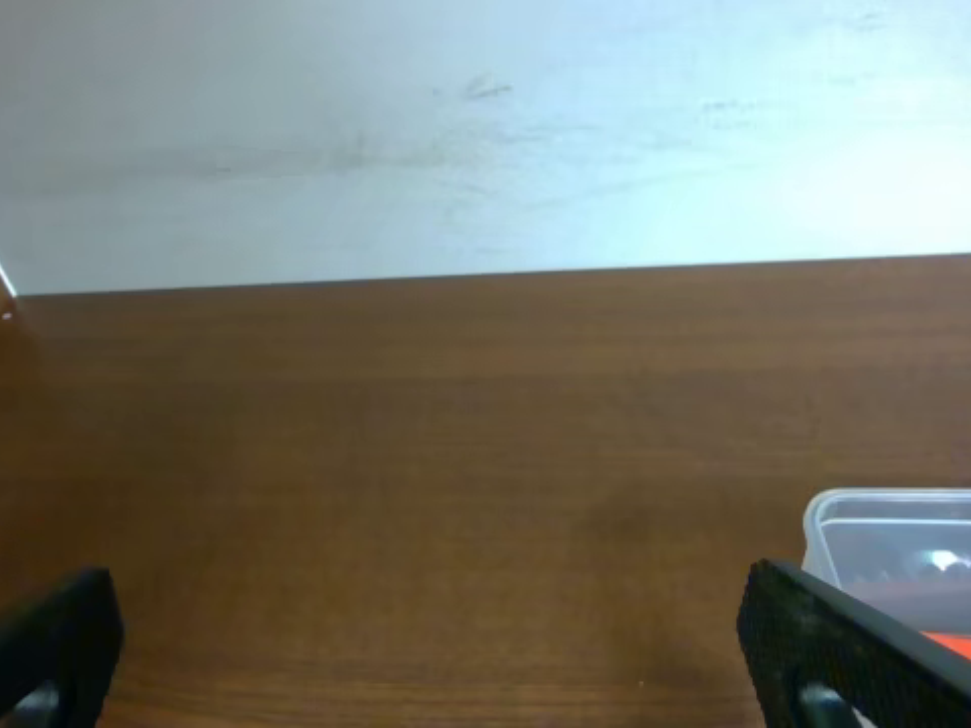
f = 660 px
[INFO] the container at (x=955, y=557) horizontal side vs hand: right
[INFO] TCP advance needed to reach the container (cm): 15.2
